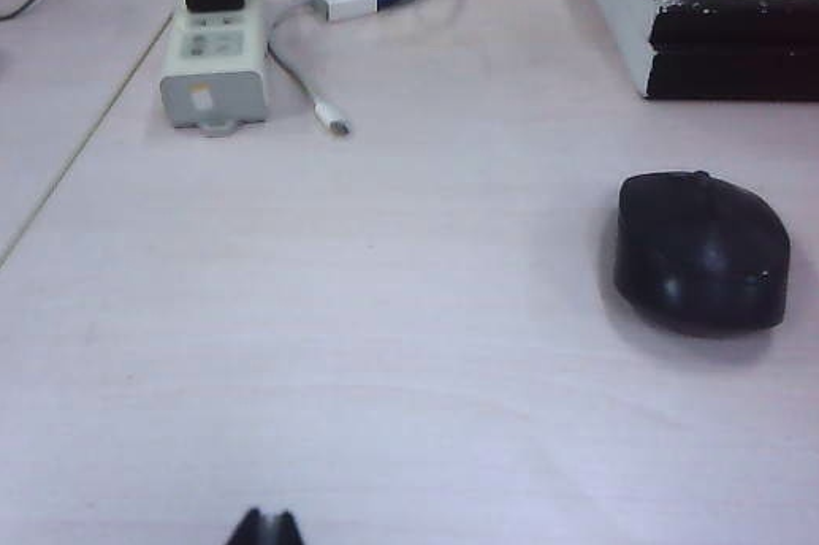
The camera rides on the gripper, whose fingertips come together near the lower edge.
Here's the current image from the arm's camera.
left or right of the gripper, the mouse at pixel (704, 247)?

right

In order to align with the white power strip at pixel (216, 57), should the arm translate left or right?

left

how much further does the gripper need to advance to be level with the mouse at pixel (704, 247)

roughly 6.4 in

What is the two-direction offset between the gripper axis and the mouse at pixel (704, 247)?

right 5.5 in / down 2.0 in

